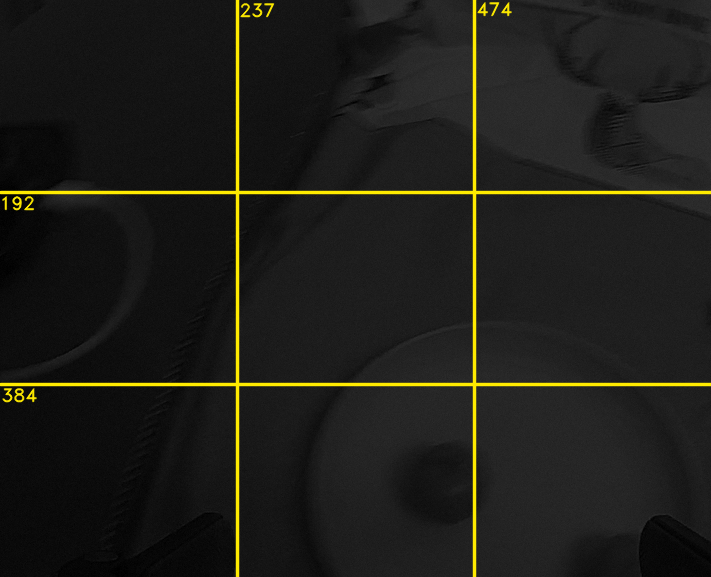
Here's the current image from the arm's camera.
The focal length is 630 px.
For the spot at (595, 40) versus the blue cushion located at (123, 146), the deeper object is the spot at (595, 40).
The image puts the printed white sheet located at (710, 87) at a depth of 20.5 inches.
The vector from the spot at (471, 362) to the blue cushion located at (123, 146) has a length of 8.5 inches.
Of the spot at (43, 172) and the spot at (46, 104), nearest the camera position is the spot at (43, 172).
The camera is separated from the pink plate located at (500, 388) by 13.2 inches.
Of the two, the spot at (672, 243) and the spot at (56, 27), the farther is the spot at (672, 243).
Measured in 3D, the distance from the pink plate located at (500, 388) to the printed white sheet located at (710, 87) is 16.3 inches.
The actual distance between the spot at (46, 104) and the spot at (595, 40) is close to 19.3 inches.
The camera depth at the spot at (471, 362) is 13.5 inches.
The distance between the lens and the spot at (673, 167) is 19.3 inches.
